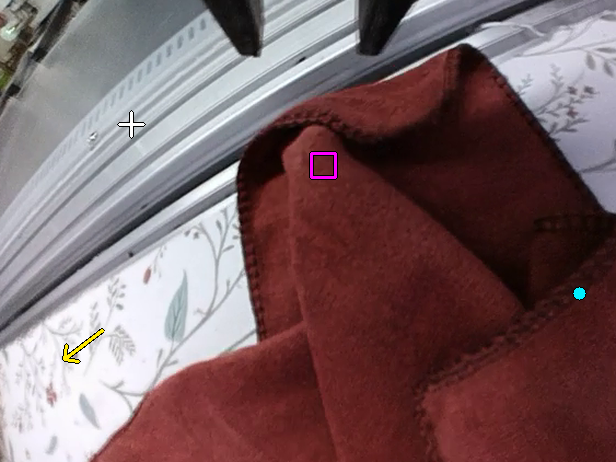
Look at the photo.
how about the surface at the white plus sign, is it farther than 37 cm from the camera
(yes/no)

no

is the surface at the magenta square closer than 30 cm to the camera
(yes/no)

yes

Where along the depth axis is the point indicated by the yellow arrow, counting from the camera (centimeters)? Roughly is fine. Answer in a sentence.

The camera is 20 cm from the point indicated by the yellow arrow.

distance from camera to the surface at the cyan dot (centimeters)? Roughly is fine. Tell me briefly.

7 cm, roughly.

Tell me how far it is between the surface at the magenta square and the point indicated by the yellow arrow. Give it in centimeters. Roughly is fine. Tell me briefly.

22 cm

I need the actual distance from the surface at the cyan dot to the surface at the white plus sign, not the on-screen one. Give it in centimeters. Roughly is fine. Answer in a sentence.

It's about 26 cm.

